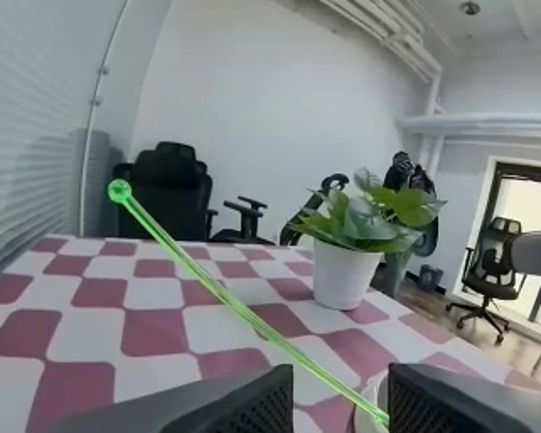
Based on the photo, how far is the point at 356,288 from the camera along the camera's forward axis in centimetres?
34.8

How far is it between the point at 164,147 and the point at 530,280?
3.610 metres

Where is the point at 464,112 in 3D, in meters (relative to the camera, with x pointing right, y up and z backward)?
(2.070, 1.257, -2.218)

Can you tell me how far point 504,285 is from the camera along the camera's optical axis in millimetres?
1549

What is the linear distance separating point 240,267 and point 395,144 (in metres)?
3.044

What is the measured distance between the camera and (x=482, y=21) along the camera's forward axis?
179.3cm

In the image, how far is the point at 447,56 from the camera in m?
2.423

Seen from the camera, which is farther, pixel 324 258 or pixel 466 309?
pixel 466 309

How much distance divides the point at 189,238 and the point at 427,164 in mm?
2896

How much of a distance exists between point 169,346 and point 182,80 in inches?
83.18

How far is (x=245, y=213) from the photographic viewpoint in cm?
149.5

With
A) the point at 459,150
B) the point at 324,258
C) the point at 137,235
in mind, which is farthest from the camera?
the point at 459,150

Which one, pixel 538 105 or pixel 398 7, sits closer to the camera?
pixel 538 105

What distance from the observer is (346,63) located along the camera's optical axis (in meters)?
2.426

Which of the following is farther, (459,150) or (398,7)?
(459,150)

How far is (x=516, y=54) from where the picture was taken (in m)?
1.641

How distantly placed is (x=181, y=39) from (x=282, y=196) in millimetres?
1558

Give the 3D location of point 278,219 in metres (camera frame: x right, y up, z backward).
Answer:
(0.077, -0.031, -2.467)

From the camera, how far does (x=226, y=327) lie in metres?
0.290

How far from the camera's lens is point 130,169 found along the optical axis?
124.6 cm

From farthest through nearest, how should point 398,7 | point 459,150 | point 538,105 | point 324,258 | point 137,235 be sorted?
point 459,150
point 398,7
point 538,105
point 137,235
point 324,258

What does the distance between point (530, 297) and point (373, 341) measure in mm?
2942

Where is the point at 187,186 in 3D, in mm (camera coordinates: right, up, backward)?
(-424, 156, -1349)
